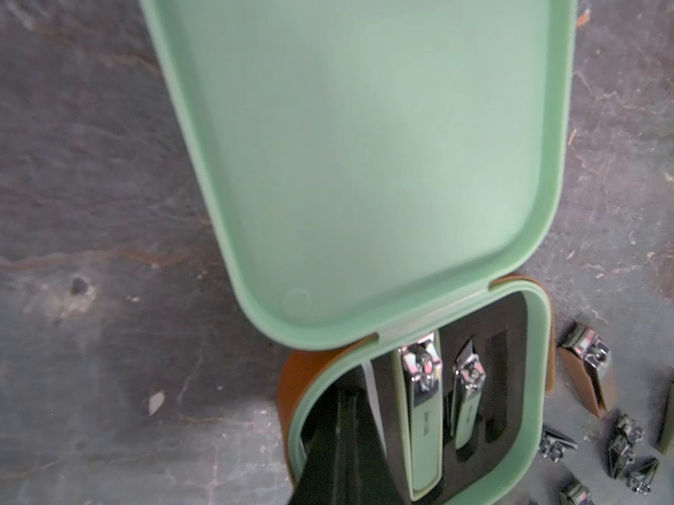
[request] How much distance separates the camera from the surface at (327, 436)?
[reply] 73 millimeters
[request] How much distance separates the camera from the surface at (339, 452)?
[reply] 68 millimeters
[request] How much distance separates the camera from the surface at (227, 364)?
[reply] 89 millimeters
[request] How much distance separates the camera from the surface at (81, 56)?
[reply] 59 millimeters
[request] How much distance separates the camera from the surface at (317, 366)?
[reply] 82 millimeters
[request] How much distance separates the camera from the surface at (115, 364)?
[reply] 78 millimeters
